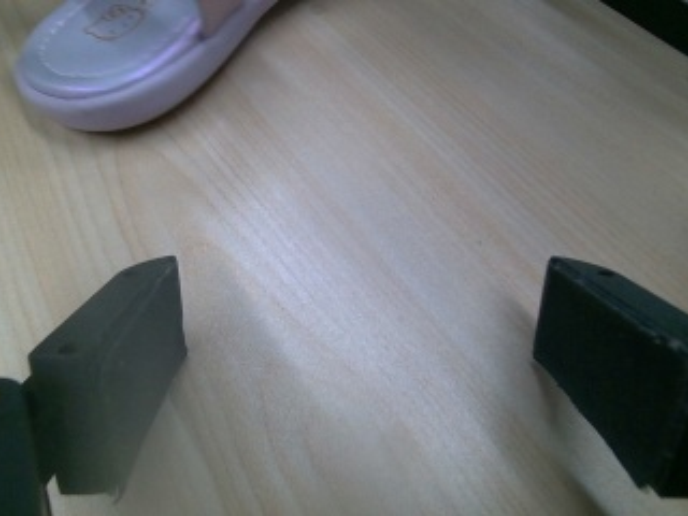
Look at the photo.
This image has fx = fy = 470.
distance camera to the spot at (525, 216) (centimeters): 12.2
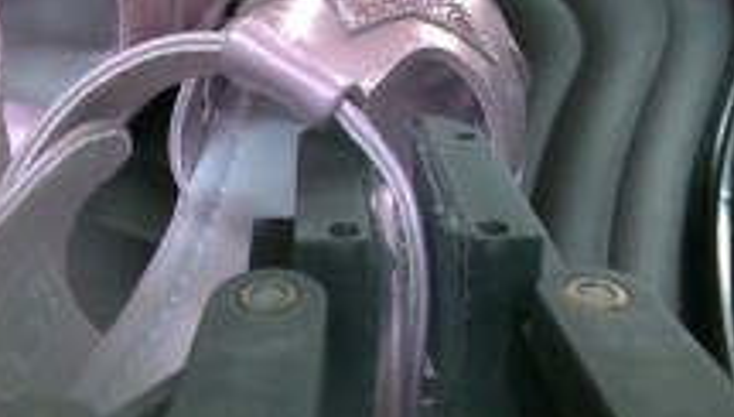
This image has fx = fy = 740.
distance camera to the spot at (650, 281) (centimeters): 16.8
